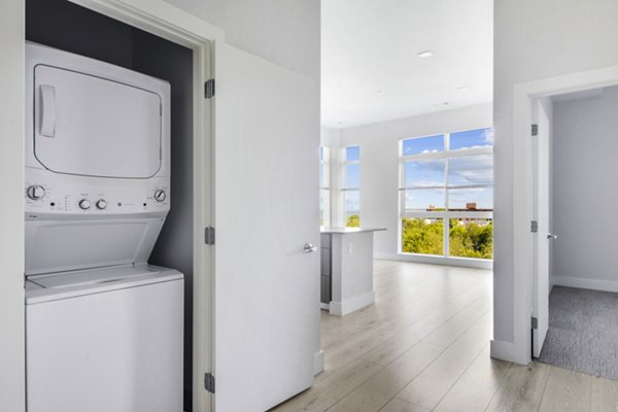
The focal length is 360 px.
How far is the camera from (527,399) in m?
2.25

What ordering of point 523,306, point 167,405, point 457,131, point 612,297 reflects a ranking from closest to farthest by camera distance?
point 167,405, point 523,306, point 612,297, point 457,131

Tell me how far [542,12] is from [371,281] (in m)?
3.15

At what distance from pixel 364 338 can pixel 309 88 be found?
87.2 inches

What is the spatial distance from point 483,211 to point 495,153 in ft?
15.6

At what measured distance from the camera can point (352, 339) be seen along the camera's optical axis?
3.26 metres

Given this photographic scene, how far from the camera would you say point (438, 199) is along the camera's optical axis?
7754 millimetres

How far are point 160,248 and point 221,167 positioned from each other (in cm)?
90

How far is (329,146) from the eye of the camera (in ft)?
30.9

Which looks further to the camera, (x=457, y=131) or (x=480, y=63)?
(x=457, y=131)

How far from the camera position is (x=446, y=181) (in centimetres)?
764

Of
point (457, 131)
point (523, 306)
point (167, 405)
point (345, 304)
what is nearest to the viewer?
point (167, 405)

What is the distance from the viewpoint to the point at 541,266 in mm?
2947

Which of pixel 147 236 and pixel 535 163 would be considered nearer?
pixel 147 236

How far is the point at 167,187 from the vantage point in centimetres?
204

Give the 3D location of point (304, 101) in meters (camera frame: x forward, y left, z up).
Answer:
(2.38, 0.03, 0.69)

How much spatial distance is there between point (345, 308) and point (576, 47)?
10.1 feet

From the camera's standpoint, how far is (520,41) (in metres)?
2.76

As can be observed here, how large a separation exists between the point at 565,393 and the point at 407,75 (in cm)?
442

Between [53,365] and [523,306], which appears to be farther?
[523,306]

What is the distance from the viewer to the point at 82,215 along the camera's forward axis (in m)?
1.73

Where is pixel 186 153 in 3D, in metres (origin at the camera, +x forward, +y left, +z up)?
(2.20, 0.74, 0.32)

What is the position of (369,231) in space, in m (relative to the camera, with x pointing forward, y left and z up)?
(4.46, -0.74, -0.31)
